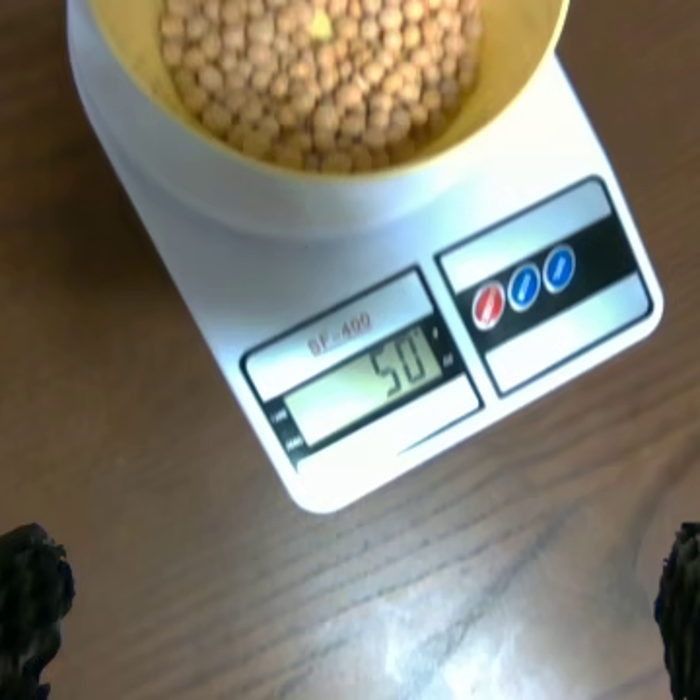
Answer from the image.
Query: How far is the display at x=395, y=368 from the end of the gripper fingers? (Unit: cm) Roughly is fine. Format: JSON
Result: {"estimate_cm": 12}
